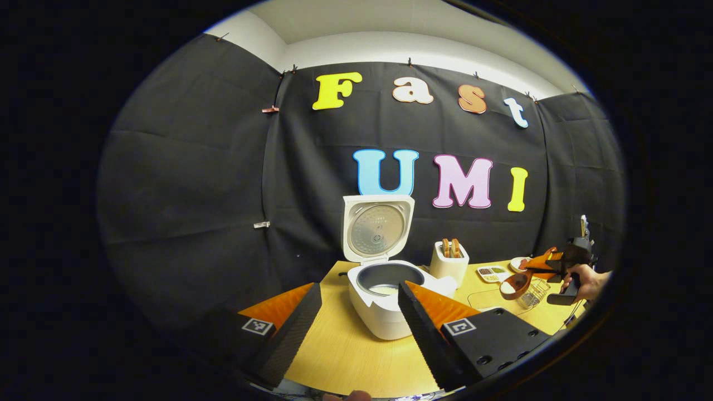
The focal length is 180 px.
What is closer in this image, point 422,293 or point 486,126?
point 422,293

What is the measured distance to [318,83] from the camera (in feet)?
2.782

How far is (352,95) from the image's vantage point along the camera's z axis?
83.4cm

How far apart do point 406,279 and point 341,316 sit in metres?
0.257

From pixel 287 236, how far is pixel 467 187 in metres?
1.028

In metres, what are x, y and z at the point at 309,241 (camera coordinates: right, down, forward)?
(-0.259, 0.236, 0.945)

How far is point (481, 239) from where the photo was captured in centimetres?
81.1

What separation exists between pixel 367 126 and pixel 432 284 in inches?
33.29

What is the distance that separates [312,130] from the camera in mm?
892

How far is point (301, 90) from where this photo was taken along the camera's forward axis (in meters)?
0.867

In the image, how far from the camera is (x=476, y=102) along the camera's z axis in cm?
72.0

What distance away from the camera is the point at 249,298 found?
0.699 meters

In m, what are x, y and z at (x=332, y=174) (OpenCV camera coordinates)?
(-0.126, -0.176, 0.903)

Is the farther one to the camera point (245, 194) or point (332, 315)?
point (245, 194)

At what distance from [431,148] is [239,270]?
119.7cm

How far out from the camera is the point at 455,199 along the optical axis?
0.827 metres

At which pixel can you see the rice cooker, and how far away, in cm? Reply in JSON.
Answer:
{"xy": [384, 298], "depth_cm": 34.1}

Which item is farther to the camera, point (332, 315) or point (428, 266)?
point (428, 266)
